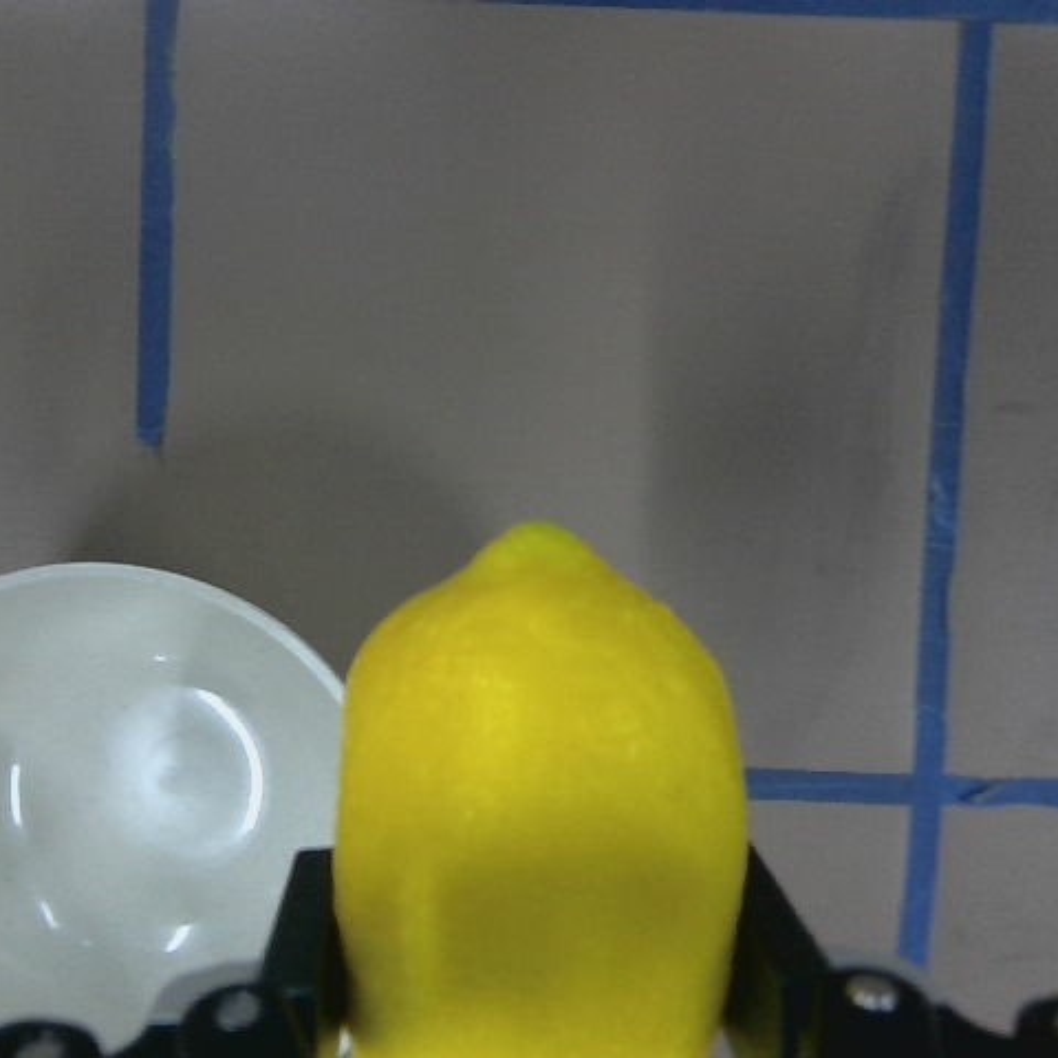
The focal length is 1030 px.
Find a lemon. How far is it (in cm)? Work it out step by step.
Pixel: (541, 849)
Edge pixels: (342, 790), (743, 790)
Apparent size = 743 − 342 = 401 px
Physical size ≈ 5.1 cm
Depth = focal length × physical size / apparent size = 1030 × 5.1 / 401 = 13.1 cm
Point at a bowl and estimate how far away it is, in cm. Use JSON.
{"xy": [71, 783], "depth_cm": 32.3}
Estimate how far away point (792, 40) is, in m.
0.303
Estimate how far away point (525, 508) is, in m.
0.316
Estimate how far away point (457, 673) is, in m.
0.125
